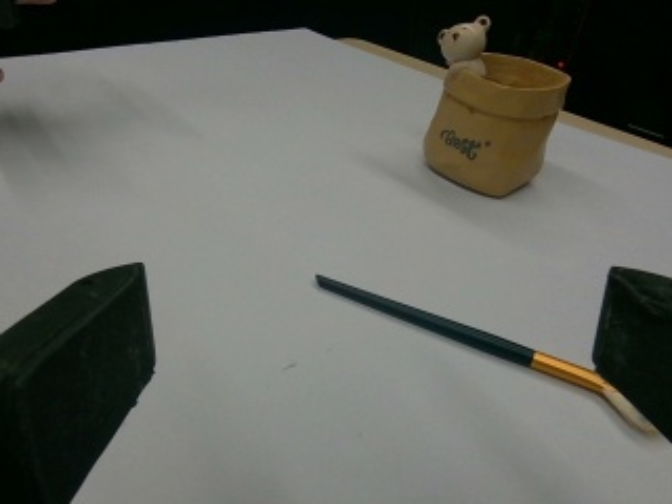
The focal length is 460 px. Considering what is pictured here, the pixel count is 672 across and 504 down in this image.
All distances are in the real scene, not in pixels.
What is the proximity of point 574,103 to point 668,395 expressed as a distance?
6.296 feet

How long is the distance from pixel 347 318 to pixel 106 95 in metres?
0.365

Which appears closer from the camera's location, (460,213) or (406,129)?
(460,213)

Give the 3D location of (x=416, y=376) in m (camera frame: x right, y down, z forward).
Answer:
(0.034, 0.053, 0.193)

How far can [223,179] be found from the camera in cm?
31.8

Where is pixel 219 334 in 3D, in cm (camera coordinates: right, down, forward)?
(-5.3, 3.7, 20.6)

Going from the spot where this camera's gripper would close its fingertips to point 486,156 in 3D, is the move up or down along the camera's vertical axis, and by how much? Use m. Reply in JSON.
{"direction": "up", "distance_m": 0.070}

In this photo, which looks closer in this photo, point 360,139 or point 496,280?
point 496,280

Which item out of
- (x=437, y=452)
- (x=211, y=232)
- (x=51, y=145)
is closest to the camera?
(x=437, y=452)

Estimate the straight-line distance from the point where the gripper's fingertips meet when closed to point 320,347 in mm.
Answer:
99

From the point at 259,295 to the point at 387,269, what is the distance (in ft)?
0.231

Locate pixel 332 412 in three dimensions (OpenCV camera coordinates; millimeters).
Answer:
(-1, 62, 177)

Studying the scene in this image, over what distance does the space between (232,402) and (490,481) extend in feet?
0.325

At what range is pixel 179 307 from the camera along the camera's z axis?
0.218 meters

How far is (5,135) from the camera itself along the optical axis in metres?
0.357

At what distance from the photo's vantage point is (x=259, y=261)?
0.249 meters

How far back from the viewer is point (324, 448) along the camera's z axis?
16.6cm

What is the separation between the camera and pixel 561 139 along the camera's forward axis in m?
0.410

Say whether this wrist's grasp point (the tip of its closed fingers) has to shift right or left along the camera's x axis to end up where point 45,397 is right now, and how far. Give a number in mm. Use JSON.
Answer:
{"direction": "left", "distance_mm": 45}

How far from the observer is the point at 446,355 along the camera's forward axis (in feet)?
0.667

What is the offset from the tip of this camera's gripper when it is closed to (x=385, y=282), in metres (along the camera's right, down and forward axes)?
(0.018, 0.010, 0.128)

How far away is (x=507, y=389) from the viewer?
0.191 meters

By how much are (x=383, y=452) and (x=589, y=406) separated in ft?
0.292

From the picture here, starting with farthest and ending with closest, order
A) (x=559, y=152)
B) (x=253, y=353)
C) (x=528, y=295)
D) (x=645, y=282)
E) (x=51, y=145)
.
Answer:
(x=559, y=152)
(x=51, y=145)
(x=528, y=295)
(x=253, y=353)
(x=645, y=282)

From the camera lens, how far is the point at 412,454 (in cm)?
16.6

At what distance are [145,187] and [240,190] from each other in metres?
0.063
